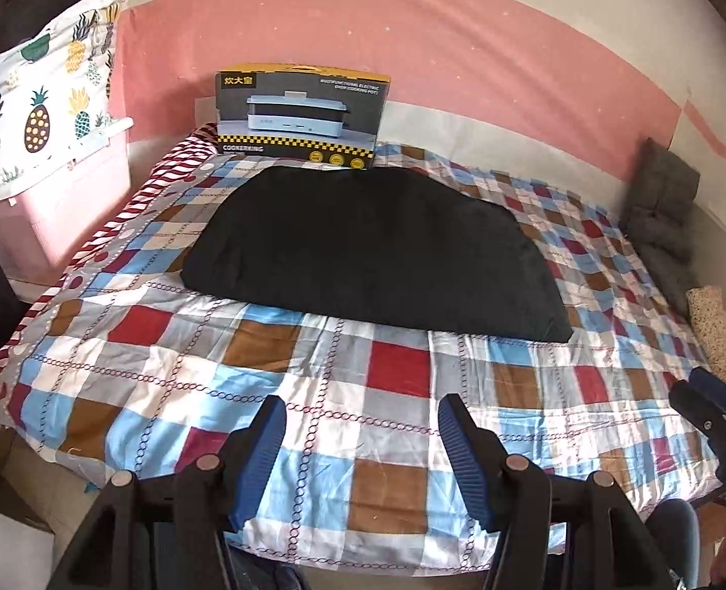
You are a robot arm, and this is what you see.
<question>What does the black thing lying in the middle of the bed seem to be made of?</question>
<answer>It seems to be made of soft fabric.</answer>
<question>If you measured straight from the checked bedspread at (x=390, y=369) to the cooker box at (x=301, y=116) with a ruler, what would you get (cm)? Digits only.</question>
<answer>63.6</answer>
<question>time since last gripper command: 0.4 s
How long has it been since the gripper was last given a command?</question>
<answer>It has been 0.4 s since the last gripper command.</answer>
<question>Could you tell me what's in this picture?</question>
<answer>Two dark grippers reach toward a patchwork-patterned bed cover with a folded black item and a boxed electric cooker on it, against a pink and white wall.</answer>
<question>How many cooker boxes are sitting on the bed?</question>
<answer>There is one cooker box on the bed.</answer>
